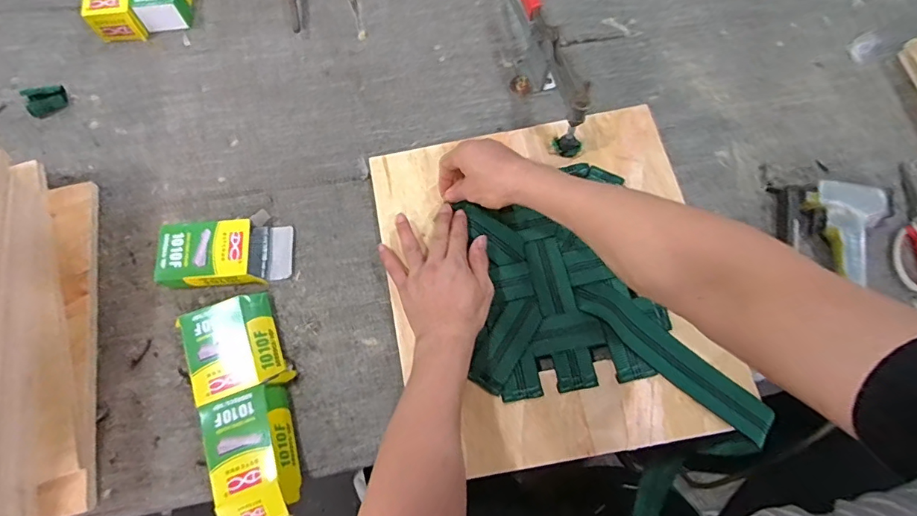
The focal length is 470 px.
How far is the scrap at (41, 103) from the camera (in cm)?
66.4
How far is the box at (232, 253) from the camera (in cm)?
59.7
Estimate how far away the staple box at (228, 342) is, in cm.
56.1
